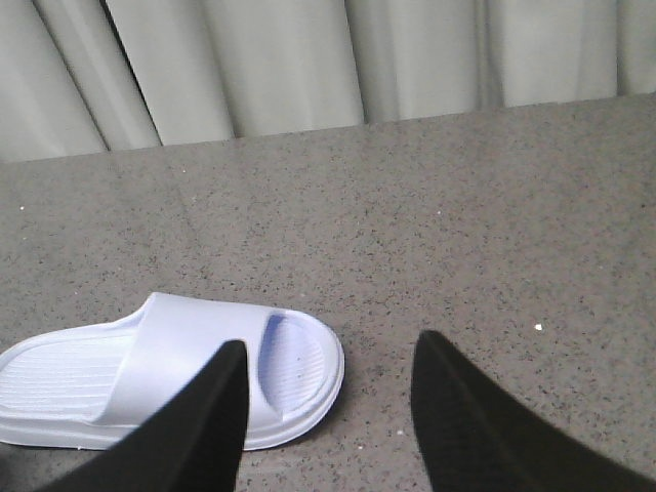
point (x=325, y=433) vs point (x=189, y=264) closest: point (x=325, y=433)
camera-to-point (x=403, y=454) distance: 11.0 inches
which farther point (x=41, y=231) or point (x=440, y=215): point (x=41, y=231)
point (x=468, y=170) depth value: 19.6 inches
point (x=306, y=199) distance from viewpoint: 19.7 inches
